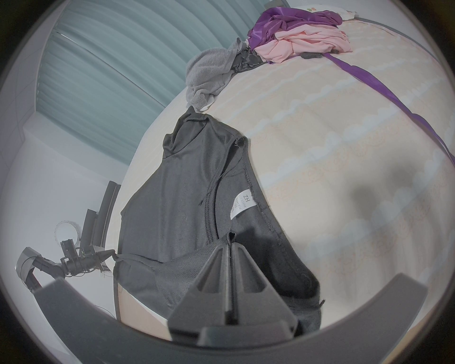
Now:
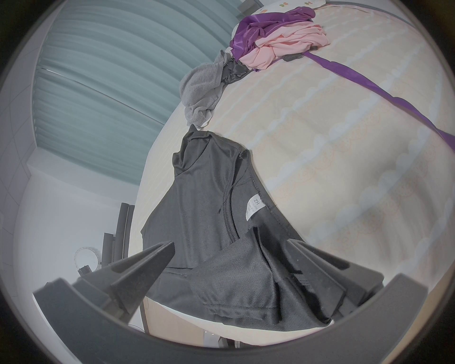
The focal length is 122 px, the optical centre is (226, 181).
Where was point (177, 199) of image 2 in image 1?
[160, 183]
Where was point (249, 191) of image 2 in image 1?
[240, 185]
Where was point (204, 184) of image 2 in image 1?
[191, 170]
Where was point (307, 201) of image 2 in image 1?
[308, 207]
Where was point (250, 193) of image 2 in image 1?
[240, 187]
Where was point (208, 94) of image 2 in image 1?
[214, 79]
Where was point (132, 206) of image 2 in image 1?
[119, 186]
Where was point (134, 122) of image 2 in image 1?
[136, 100]
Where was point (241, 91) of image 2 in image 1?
[250, 80]
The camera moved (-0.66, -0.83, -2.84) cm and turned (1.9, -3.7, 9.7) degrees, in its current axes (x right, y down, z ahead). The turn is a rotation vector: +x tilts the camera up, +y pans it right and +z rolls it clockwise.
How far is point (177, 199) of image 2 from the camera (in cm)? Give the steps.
Same point in image 1: (160, 183)
Lens distortion: too large to triangulate
Estimated depth ≈ 31.0 cm
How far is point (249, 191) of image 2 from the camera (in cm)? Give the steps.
Same point in image 1: (240, 185)
Lens distortion: small
Corrected for the turn = (240, 185) rotated by (-1.9, 3.7, -9.7) degrees = (249, 186)
Disparity in y = 186 - 191 = -5 px, too small to triangulate
Estimated depth ≈ 16.6 cm
